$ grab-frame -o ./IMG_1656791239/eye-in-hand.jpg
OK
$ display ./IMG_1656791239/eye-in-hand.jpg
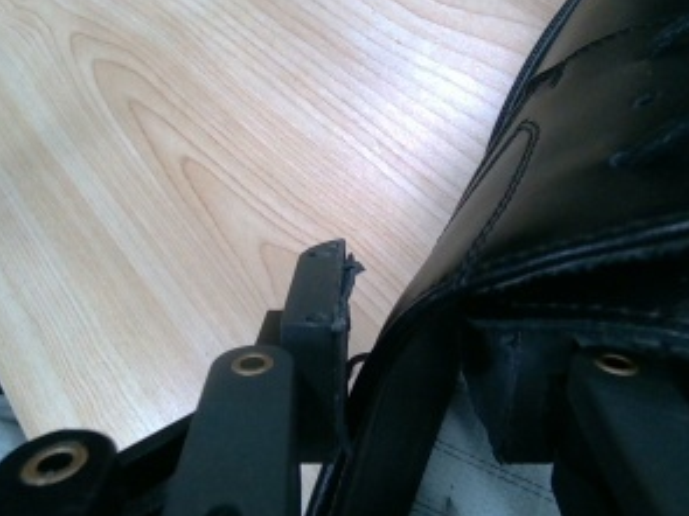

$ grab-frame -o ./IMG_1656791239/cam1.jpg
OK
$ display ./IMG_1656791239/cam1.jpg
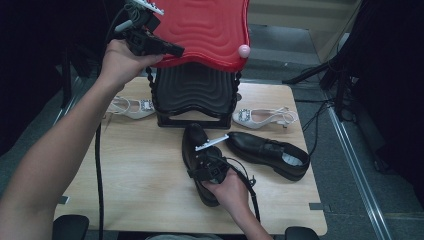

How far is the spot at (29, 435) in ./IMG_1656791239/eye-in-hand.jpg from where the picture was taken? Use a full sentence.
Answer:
The image puts the spot at (29, 435) in ./IMG_1656791239/eye-in-hand.jpg at a depth of 21.4 centimetres.
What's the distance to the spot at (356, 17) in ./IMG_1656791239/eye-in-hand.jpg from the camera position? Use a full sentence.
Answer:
The spot at (356, 17) in ./IMG_1656791239/eye-in-hand.jpg lies at roughly 21.1 centimetres from the camera.
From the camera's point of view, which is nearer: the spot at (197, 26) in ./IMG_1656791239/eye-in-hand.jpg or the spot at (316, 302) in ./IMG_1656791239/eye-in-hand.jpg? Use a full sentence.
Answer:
When the spot at (197, 26) in ./IMG_1656791239/eye-in-hand.jpg and the spot at (316, 302) in ./IMG_1656791239/eye-in-hand.jpg are compared by distance to the camera, the closer is the spot at (316, 302) in ./IMG_1656791239/eye-in-hand.jpg.
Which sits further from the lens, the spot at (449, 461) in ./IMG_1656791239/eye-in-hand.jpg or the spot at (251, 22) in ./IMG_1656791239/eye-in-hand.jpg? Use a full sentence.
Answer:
When the spot at (251, 22) in ./IMG_1656791239/eye-in-hand.jpg and the spot at (449, 461) in ./IMG_1656791239/eye-in-hand.jpg are compared by camera distance, the farther is the spot at (251, 22) in ./IMG_1656791239/eye-in-hand.jpg.
